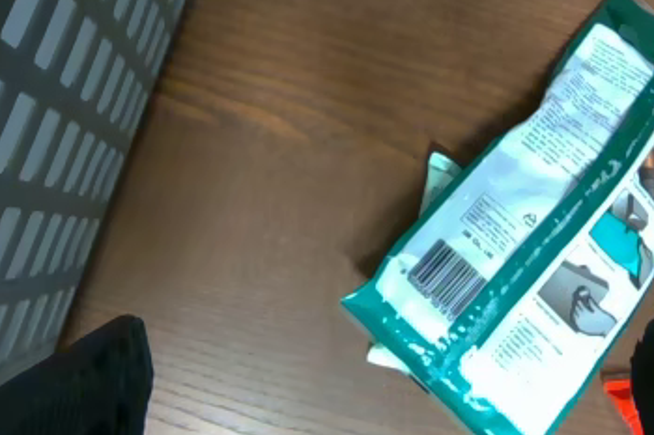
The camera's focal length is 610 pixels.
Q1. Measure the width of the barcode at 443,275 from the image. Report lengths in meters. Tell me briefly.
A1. roughly 0.035 m

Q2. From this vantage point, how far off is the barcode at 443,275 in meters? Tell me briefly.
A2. 0.339 m or so.

